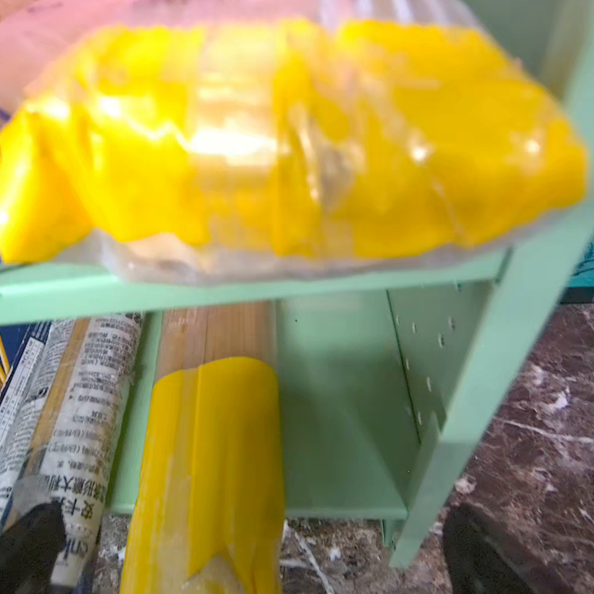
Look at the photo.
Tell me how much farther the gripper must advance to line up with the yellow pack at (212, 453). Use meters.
0.068 meters

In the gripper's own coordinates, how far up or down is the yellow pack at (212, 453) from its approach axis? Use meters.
down 0.051 meters

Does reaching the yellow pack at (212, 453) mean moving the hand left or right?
left

